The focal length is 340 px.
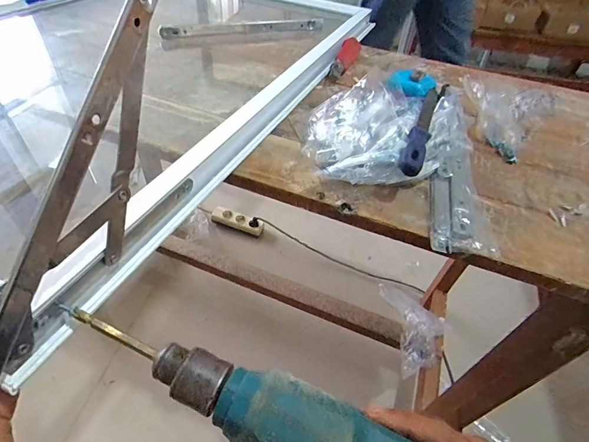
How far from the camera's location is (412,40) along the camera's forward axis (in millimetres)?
1329

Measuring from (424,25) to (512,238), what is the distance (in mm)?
1193

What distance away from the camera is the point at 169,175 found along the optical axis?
0.32 meters

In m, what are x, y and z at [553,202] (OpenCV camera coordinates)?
(0.288, -0.020, 0.387)

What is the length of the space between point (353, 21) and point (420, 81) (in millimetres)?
255

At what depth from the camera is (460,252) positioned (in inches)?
12.93

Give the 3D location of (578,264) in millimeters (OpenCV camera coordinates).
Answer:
(271, 42, 333)

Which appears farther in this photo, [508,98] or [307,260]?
[307,260]

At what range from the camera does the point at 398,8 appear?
1106 millimetres

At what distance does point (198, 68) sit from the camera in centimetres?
54.0

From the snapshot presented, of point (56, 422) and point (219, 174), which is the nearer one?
point (219, 174)

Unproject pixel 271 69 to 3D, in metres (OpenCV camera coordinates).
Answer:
(-0.039, -0.248, 0.562)

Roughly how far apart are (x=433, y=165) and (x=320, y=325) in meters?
0.73

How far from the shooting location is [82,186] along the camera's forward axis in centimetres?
20.7

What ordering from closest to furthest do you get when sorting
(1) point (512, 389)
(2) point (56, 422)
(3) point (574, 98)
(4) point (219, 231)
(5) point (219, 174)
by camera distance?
(5) point (219, 174), (1) point (512, 389), (3) point (574, 98), (2) point (56, 422), (4) point (219, 231)

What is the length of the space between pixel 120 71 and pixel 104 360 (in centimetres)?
93.1

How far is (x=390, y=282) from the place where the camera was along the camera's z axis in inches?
44.12

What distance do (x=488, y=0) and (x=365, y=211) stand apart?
2031 mm

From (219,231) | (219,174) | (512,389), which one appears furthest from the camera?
(219,231)

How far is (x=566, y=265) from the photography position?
1.086 feet

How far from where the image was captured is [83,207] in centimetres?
21.6

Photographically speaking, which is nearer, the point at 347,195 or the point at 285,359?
the point at 347,195

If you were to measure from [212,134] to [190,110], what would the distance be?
0.11 m
